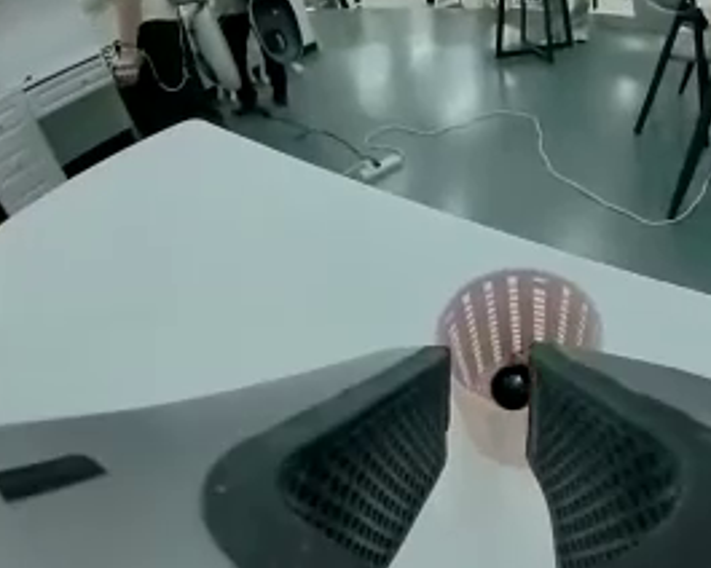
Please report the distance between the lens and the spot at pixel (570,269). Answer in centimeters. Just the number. 33.0
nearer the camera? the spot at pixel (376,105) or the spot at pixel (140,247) spot at pixel (140,247)
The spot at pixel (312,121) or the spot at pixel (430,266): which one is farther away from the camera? spot at pixel (312,121)
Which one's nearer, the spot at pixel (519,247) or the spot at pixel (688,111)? spot at pixel (519,247)
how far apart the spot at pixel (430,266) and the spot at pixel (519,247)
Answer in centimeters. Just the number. 8.6
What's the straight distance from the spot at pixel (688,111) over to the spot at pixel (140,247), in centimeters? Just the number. 236.8
